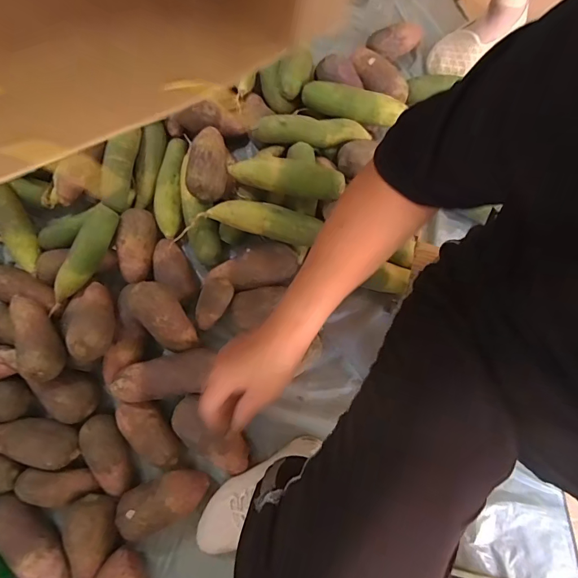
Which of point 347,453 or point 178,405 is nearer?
point 347,453

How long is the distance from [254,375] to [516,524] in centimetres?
56.5

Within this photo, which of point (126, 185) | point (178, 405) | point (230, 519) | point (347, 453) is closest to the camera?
point (347, 453)

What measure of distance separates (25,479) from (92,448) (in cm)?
12.0

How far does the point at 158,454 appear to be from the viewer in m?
0.65

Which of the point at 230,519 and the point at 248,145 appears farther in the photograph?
the point at 248,145

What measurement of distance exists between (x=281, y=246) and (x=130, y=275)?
29.2cm

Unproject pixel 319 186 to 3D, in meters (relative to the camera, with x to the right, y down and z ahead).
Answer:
(0.050, -0.171, 0.662)

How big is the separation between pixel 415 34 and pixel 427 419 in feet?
2.84

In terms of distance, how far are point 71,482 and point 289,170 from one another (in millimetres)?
623

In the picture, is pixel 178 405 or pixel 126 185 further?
pixel 126 185

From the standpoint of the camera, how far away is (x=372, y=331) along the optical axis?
72.8 cm

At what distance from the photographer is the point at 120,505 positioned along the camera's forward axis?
24.68 inches

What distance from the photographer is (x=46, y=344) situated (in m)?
0.66

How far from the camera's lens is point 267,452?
2.269 feet

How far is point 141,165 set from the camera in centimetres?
78.6

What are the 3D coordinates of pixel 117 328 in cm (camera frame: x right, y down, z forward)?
(-29.9, 6.8, 69.3)

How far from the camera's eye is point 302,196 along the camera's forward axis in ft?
2.27

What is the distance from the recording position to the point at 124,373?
2.125ft

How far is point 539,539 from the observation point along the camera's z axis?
0.63 metres

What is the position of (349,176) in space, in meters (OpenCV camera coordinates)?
(0.112, -0.207, 0.731)

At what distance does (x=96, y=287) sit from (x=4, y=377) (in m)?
0.21

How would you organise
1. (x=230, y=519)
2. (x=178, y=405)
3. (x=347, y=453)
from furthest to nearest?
(x=178, y=405)
(x=230, y=519)
(x=347, y=453)
